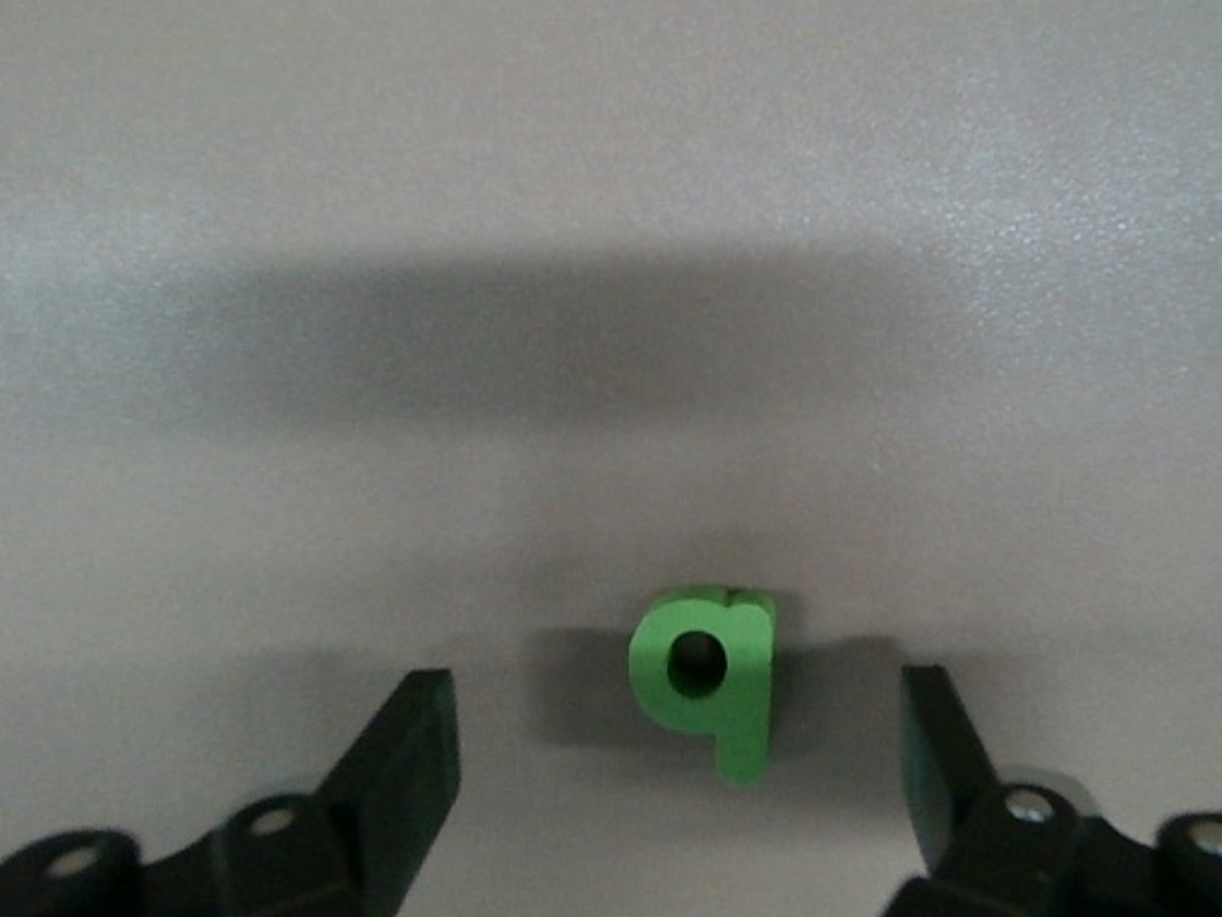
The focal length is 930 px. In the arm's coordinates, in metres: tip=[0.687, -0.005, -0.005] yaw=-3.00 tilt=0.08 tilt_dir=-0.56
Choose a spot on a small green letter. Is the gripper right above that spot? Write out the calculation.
Small green letter: pixel (699, 654)
Where the gripper would land: (678, 697)
Offset right in the image ≈ 0.004 m
Offset up in the image ≈ 0.007 m
Image right, in the arm's axes = (cos(yaw), sin(yaw)) = (cos(-3.00), sin(-3.00)) = (-0.990, -0.141)
Image up, in the arm's axes = (-sin(yaw), cos(yaw)) = (0.141, -0.990)
Move = offset right × image right + offset up × image up = 0.004 × (-0.990, -0.141) + 0.007 × (0.141, -0.990) = (-0.003, -0.007) m
Target = tip + move = (0.687, -0.005) + (-0.003, -0.007) = (0.684, -0.012) m
Distance to move = √((-0.003)² + (-0.007)²) = 0.008 m
Lined up (within 0.02 m)? 0.008 < 0.02, so yes
